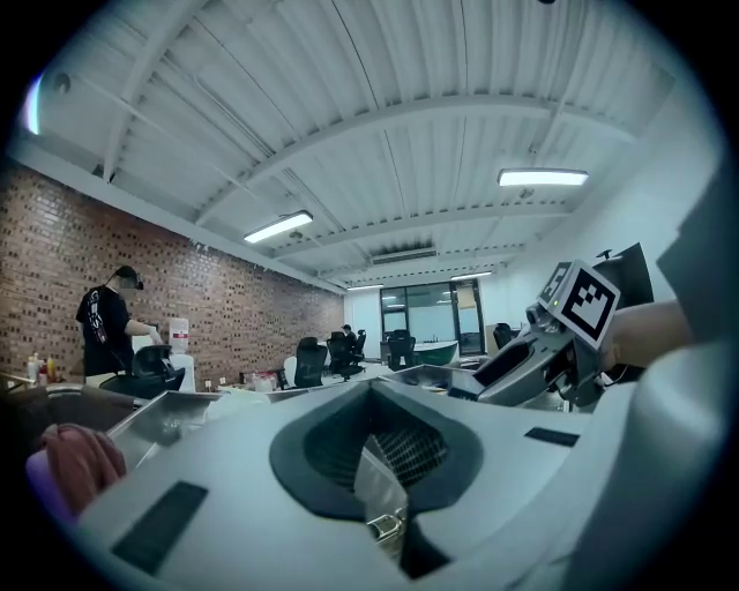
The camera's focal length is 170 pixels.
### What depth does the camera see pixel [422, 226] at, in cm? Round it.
341

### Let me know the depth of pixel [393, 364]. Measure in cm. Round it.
400

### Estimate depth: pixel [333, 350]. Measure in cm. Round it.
453

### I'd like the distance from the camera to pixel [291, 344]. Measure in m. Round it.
5.01

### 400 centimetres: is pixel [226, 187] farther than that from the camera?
no

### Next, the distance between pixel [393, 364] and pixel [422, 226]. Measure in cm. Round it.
318

